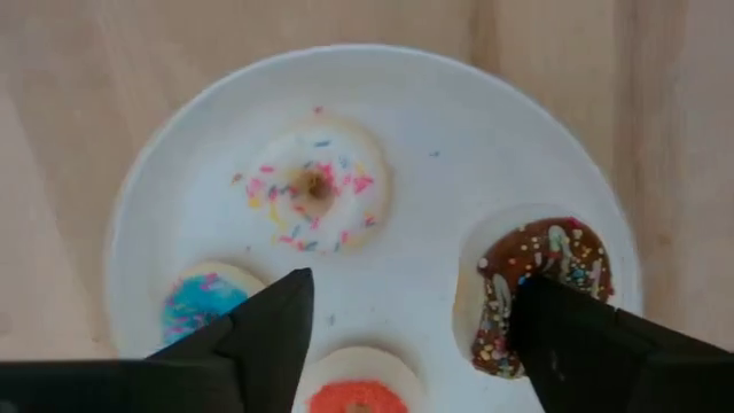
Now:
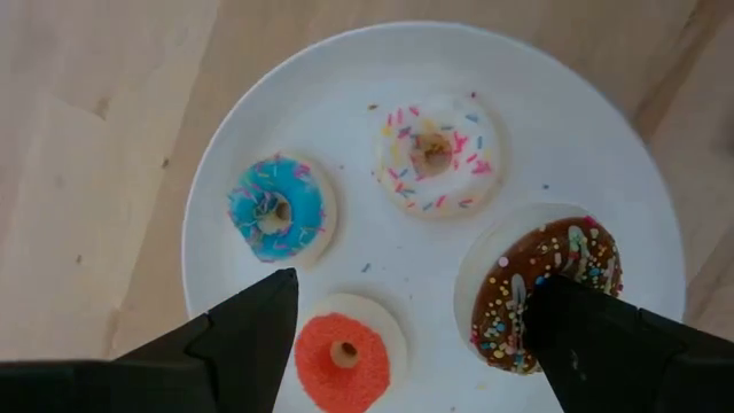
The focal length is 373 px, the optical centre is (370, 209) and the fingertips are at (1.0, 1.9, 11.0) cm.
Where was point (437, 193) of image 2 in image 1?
[337, 230]
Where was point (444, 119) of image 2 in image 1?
[300, 158]
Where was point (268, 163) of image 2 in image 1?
[177, 292]
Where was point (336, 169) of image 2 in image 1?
[244, 252]
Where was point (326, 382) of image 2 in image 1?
out of view
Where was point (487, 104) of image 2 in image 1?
[337, 115]
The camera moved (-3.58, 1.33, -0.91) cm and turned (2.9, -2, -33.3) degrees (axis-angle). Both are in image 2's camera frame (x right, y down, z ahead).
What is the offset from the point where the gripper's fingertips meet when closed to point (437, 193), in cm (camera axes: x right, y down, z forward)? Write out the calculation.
In image 1: (337, 230)
Lens distortion: small
With the camera's turn undone = (337, 230) rotated by (-2.9, 2, 33.3) degrees = (338, 230)
Parallax in x = 338 - 437 = -99 px
Pixels from centre = 338 - 370 = -32 px
Depth = (focal length * move right - pixels from centre * move ahead) / parallax = (373 * (-3.58) - (-32) * (-0.91)) / (-99) = (-1335.34 - 29.12) / (-99) = -1364.46 / (-99) = 13.8 cm
Right of the camera = (x - centre x) * depth / focal length = (437 - 370) * 13.8 / 373 = 2.5 cm
Down from the camera = (y - centre y) * depth / focal length = (193 - 209) * 13.8 / 373 = -0.6 cm
Offset = (right, down, depth) - fingertips = (2.5, -0.6, 13.8) - (1.0, 1.9, 11.0) = (1.5, -2.5, 2.8) cm
Between the fingers? no
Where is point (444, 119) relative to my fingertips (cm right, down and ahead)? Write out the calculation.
In image 1: (300, 158)
Lens distortion: small
With the camera's turn undone = (300, 158) rotated by (-2.9, 2, 33.3) degrees = (347, 150)
Parallax in x = 347 - 444 = -97 px
Pixels from centre = 347 - 370 = -23 px
Depth = (focal length * move right - pixels from centre * move ahead) / parallax = (373 * (-3.58) - (-23) * (-0.91)) / (-97) = (-1335.34 - 20.93) / (-97) = -1356.27 / (-97) = 14.0 cm
Right of the camera = (x - centre x) * depth / focal length = (444 - 370) * 14.0 / 373 = 2.8 cm
Down from the camera = (y - centre y) * depth / focal length = (119 - 209) * 14.0 / 373 = -3.4 cm
Offset = (right, down, depth) - fingertips = (2.8, -3.4, 14.0) - (1.0, 1.9, 11.0) = (1.8, -5.3, 3.0) cm
Between the fingers? no
